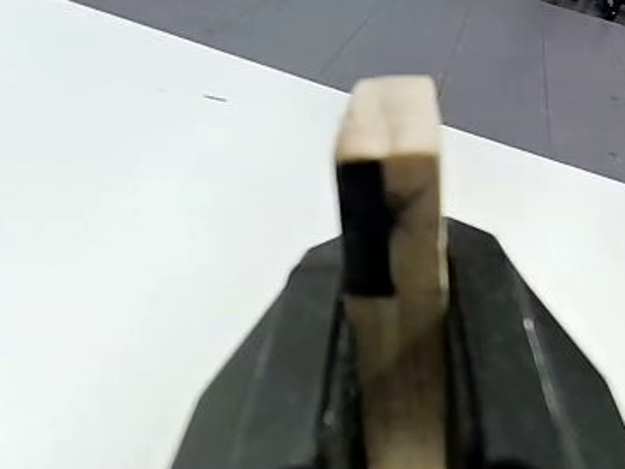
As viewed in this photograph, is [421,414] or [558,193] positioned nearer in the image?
[421,414]

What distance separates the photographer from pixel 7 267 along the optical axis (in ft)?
0.923

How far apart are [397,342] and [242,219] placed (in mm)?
276

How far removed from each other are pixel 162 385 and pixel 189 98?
268mm

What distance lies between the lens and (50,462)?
21.2 cm

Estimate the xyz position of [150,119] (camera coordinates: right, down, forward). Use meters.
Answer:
(-0.120, -0.087, 0.406)

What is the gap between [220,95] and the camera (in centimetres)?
45.2

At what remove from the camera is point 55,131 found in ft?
1.228

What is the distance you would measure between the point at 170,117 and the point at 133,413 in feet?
0.815

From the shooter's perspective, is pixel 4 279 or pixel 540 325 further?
pixel 4 279

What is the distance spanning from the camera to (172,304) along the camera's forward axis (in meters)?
0.276

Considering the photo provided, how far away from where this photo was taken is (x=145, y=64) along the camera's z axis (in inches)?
18.48

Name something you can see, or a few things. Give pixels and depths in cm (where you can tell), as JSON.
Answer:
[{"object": "thin wooden crossbar", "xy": [409, 347], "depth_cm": 6.6}, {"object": "held leg", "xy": [394, 152]}]

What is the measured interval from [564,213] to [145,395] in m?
0.330

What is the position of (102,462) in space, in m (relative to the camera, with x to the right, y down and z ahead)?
(-0.079, 0.087, 0.214)

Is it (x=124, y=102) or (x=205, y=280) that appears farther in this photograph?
(x=124, y=102)

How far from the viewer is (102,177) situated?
347 millimetres

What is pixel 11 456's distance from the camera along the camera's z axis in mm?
213
